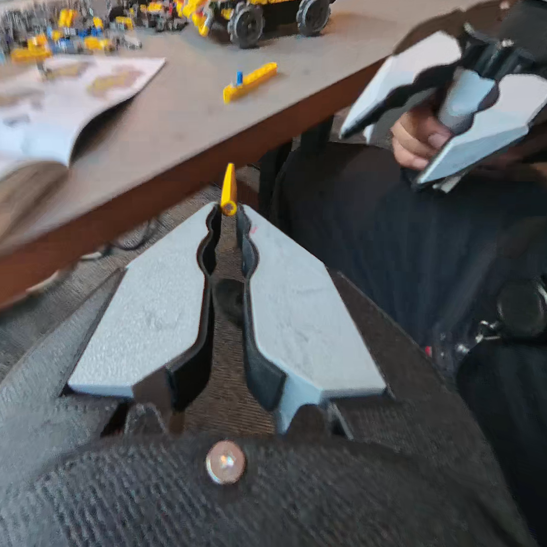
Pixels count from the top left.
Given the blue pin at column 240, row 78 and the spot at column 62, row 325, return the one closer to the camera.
spot at column 62, row 325
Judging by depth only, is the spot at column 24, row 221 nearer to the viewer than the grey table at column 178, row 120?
yes
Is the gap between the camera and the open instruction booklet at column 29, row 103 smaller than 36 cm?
yes
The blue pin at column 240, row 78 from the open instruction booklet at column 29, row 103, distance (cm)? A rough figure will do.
16
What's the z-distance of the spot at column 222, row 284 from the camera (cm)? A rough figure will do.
93
